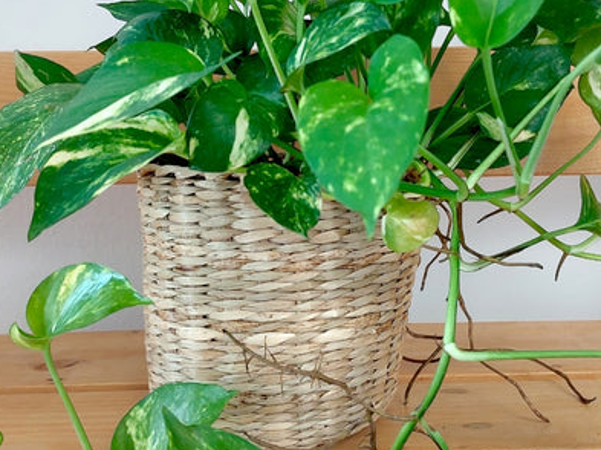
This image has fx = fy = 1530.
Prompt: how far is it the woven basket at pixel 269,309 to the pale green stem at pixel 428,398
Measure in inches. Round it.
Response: 5

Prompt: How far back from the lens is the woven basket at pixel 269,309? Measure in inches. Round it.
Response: 40

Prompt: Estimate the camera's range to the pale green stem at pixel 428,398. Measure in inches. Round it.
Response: 37

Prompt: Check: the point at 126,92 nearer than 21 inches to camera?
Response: no

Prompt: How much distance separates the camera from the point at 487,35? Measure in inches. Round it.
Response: 33

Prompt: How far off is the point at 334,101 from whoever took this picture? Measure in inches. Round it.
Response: 31

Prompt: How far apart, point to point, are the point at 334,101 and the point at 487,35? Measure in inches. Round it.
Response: 4

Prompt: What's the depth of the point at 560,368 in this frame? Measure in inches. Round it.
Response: 52

